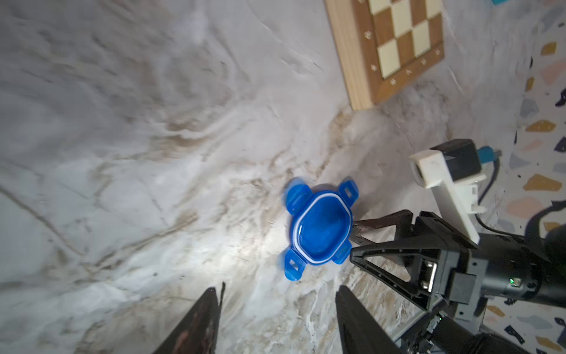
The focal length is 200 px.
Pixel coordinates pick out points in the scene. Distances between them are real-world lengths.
Q1. How much distance lies between the spot at [215, 257] and the spot at [287, 332], point to point?
A1. The distance is about 14.4cm.

Q2. How far back from the lens is the spot at [361, 317]?
A2. I'd say 7.2cm.

Q3. depth check: the spot at [240, 314] vs the spot at [287, 332], which is farther
A3. The spot at [287, 332] is farther.

Q4. Camera-to-spot at [268, 170] range?
A4. Somewhere near 19.6cm.

Q5. How far into the scene is the spot at [215, 257], counting from the camera?
A5. Its depth is about 19.0cm.

